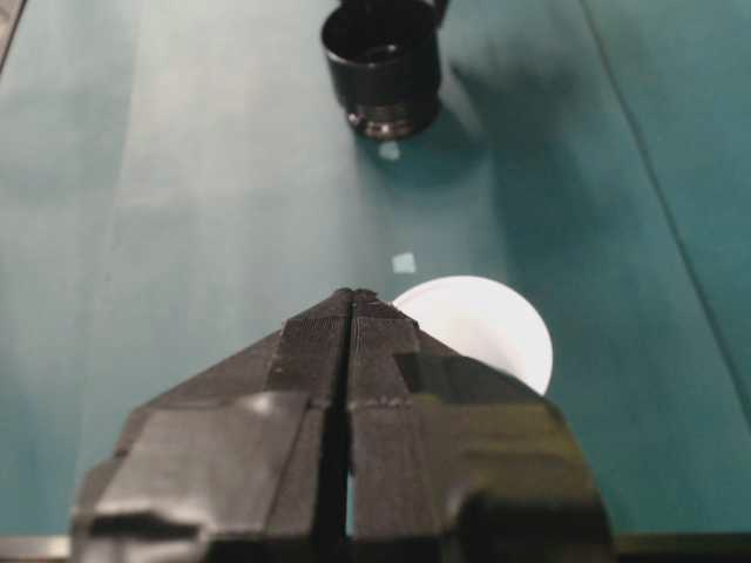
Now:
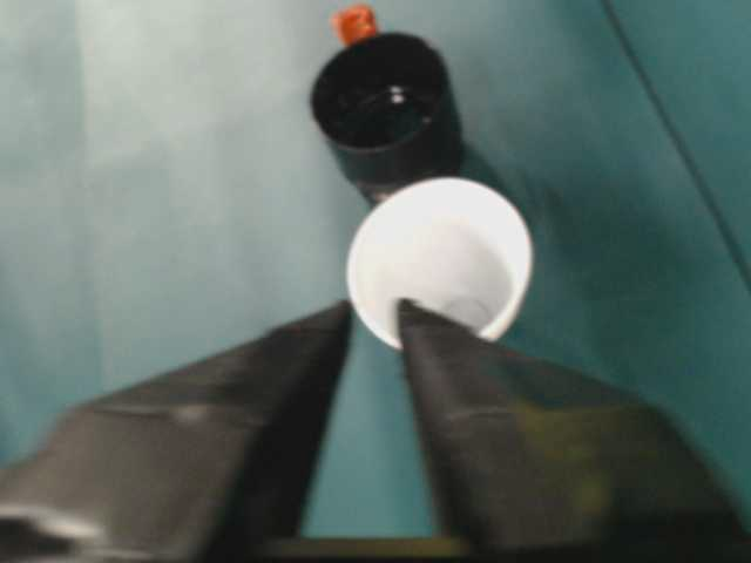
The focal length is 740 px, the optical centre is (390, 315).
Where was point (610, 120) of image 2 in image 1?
[634, 255]
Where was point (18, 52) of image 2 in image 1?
[70, 91]
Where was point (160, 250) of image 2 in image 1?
[167, 300]
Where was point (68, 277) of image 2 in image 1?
[69, 310]
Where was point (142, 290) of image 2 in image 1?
[141, 336]
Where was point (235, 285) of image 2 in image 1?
[236, 348]
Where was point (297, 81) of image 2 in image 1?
[335, 165]
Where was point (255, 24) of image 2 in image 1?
[304, 106]
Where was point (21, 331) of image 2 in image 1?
[8, 354]
